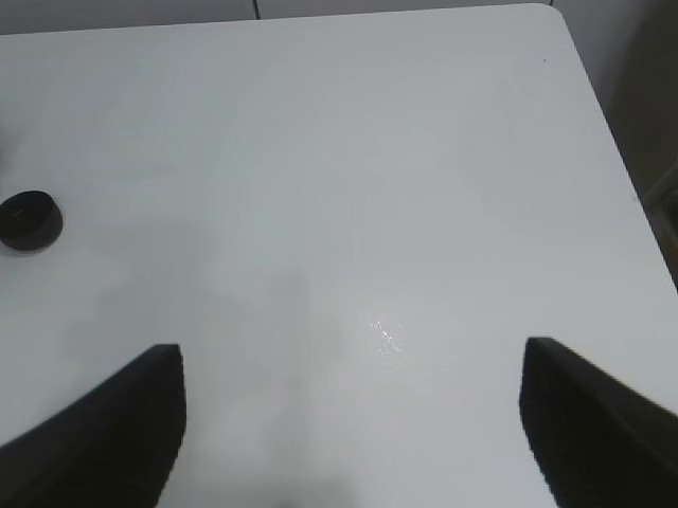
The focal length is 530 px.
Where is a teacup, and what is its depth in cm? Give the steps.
Pixel: (29, 221)
Edges: (31, 191), (31, 251)
Size in pixels = 251 - 191 = 60 px
Actual size ≈ 4.9 cm
Depth = focal length × actual size / size in pixels = 530 × 4.9 / 60 = 43.3 cm
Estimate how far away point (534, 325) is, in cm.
38.3
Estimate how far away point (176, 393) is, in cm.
11.4
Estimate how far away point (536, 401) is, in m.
0.111
